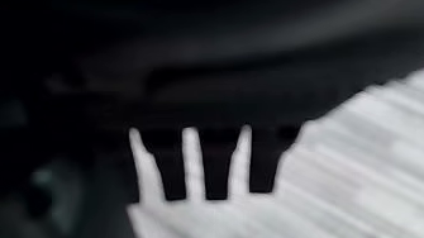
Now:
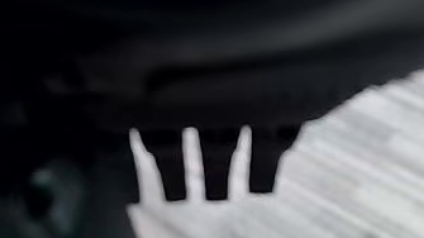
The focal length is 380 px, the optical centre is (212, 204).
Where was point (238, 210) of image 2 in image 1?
[240, 212]
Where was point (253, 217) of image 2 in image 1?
[256, 219]
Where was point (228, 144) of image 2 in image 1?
on the gripper
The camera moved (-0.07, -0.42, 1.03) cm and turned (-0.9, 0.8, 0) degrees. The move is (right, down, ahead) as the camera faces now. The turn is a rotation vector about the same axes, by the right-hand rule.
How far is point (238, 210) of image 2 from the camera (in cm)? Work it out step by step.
In image 1: (240, 212)
Lens distortion: small
With the camera's turn undone = (240, 212) rotated by (0.9, -0.8, 0) degrees = (235, 206)
Shift in y = 206 - 210 = -4 px, too small to triangulate
Depth: about 59.0 cm
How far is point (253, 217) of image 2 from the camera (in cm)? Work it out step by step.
In image 1: (256, 219)
Lens distortion: small
With the camera's turn undone = (256, 219) rotated by (0.9, -0.8, 0) degrees = (251, 213)
Shift in y = 213 - 217 = -4 px, too small to triangulate
Depth: about 58.3 cm
